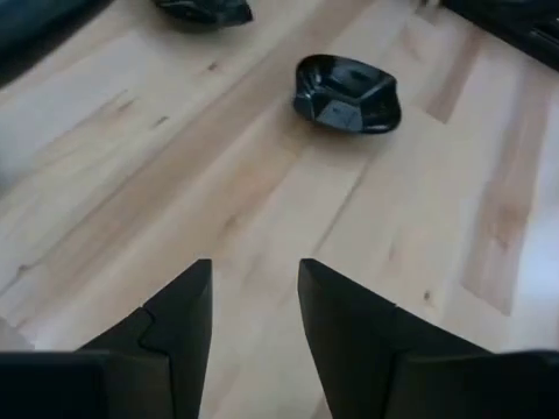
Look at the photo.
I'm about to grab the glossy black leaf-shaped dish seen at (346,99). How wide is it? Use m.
0.087 meters, roughly.

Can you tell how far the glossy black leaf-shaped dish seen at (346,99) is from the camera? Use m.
About 0.296 meters.

